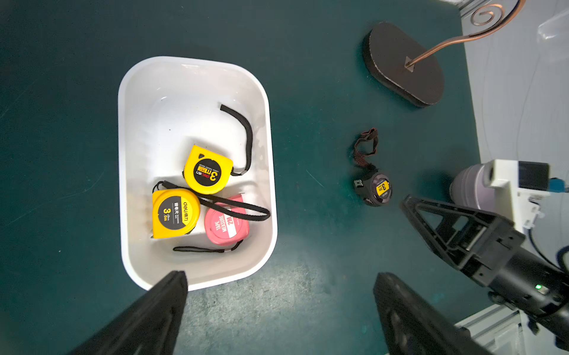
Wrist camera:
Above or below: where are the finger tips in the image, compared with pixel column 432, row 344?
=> Above
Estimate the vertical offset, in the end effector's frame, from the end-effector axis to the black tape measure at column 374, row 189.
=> Down 9.1 cm
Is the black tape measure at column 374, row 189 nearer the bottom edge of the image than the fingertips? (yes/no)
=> No
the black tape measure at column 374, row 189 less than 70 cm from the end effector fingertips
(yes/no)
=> Yes
